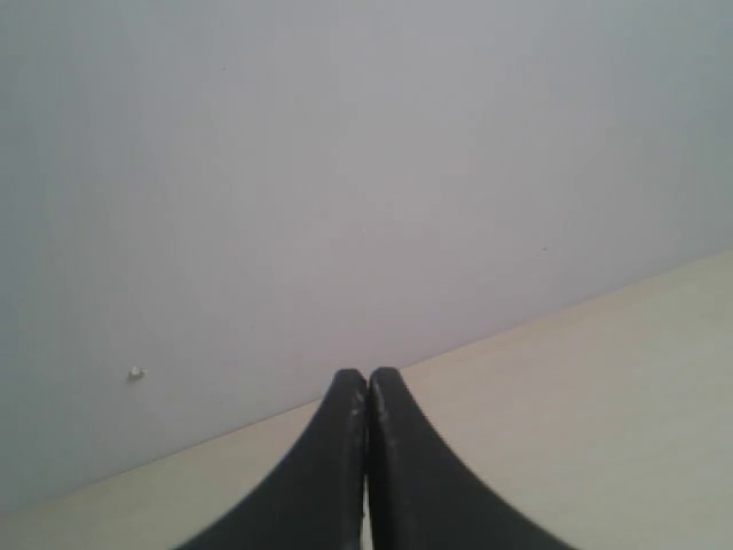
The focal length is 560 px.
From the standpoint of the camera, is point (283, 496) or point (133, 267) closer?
point (283, 496)

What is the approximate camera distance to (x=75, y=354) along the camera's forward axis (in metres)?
0.755

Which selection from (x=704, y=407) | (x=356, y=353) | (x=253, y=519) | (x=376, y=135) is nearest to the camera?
(x=253, y=519)

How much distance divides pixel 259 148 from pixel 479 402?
14.41 inches

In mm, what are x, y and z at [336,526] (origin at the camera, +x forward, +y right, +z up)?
(65, -3, -31)

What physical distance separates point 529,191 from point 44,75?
1.826 ft

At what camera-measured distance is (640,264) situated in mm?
654

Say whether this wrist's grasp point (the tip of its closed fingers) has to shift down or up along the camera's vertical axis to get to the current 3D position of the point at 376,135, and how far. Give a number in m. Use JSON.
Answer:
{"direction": "up", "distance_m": 0.162}

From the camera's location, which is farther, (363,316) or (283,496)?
(363,316)

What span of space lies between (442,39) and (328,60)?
4.80 inches

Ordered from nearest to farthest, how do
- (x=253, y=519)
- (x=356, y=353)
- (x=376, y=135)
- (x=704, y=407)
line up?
(x=253, y=519)
(x=704, y=407)
(x=376, y=135)
(x=356, y=353)

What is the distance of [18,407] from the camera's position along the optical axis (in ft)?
2.587

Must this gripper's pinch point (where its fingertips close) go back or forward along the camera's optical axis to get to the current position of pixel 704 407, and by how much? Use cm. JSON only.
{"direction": "forward", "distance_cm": 32.5}

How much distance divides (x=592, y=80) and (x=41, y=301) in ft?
2.336

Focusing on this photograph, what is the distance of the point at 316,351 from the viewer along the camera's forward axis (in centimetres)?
72.8

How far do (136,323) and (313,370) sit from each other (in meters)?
0.236

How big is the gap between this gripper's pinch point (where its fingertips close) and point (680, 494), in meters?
0.360

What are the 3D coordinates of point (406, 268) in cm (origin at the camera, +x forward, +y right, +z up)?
(67.9, 4.9, -1.9)

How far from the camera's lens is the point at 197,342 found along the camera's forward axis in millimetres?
737

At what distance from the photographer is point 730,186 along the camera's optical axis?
24.41 inches

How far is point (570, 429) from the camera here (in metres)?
0.486

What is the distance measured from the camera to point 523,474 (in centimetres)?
45.9

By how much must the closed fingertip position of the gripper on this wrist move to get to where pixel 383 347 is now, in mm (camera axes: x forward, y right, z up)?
(598, 24, -89)

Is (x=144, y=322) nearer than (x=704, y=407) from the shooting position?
No

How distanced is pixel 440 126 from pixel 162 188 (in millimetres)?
331

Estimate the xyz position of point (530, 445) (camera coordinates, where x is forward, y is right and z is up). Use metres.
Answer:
(0.489, 0.143, -0.165)

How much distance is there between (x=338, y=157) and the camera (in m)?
0.639
